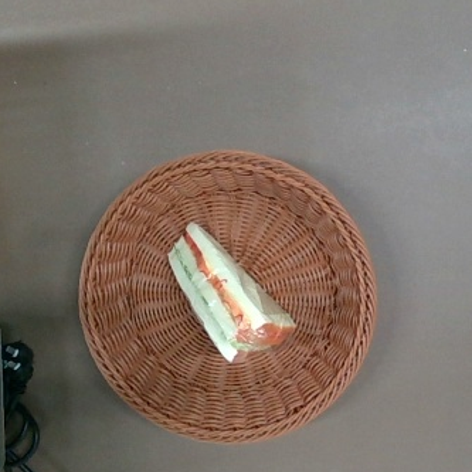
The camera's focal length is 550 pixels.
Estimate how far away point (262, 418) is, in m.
0.56
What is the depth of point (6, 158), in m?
0.57
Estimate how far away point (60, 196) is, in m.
0.58
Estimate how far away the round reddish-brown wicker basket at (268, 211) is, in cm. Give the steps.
Real size ≈ 29.1 cm
Opposite edges: (80, 297), (376, 297)
Apparent size = 376 - 80 = 296 px
Distance from the camera = focal length × real size / apparent size = 550 × 29.1 / 296 = 54.1 cm
